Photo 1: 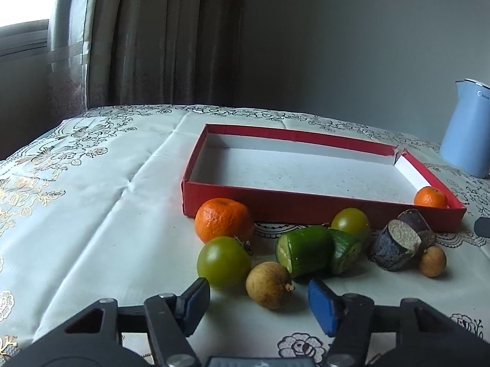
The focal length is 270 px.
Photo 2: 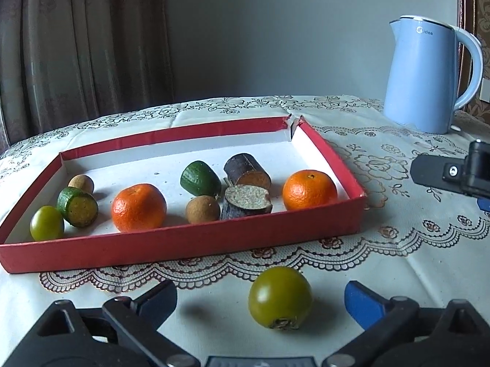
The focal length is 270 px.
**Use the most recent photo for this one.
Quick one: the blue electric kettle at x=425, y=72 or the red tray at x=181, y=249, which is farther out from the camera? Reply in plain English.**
For the red tray at x=181, y=249 versus the blue electric kettle at x=425, y=72, the deeper object is the blue electric kettle.

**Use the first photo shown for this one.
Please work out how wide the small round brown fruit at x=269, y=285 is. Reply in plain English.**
To fit around the small round brown fruit at x=269, y=285, the fingers should spread 0.02 m.

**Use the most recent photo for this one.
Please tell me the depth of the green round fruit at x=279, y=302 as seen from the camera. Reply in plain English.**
Along the camera's viewing axis, the green round fruit at x=279, y=302 is 0.13 m out.

